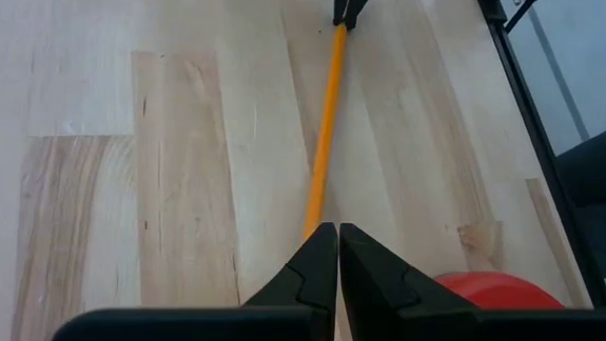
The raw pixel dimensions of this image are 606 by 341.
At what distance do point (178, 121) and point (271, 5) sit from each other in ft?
0.357

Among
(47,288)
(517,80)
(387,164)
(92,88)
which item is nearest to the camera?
(47,288)

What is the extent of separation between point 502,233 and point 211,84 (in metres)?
0.206

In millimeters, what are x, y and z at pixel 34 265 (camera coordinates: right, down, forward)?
(-111, 39, 140)

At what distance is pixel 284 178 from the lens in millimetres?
190

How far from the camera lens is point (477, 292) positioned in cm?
17.2

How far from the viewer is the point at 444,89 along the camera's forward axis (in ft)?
0.828

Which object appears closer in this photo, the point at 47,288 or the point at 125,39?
the point at 47,288

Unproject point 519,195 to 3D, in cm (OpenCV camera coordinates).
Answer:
(15.3, 1.8, 23.7)

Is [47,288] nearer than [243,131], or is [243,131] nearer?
[47,288]

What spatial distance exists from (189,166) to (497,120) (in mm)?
226

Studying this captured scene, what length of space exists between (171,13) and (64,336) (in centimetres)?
21.0

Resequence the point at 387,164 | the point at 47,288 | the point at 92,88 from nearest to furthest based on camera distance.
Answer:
the point at 47,288 → the point at 92,88 → the point at 387,164

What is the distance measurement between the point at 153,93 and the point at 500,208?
0.229 m

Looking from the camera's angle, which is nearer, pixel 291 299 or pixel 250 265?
pixel 291 299

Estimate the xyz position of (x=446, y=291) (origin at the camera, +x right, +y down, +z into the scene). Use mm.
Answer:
(27, 23, 64)

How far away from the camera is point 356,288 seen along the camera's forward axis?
0.264 ft

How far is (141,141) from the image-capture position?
17.3cm

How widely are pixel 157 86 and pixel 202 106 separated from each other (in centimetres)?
2.6

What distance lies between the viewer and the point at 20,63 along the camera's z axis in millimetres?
166

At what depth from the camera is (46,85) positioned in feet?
0.547

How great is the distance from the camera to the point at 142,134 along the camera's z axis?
0.572ft

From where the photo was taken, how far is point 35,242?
0.470 ft
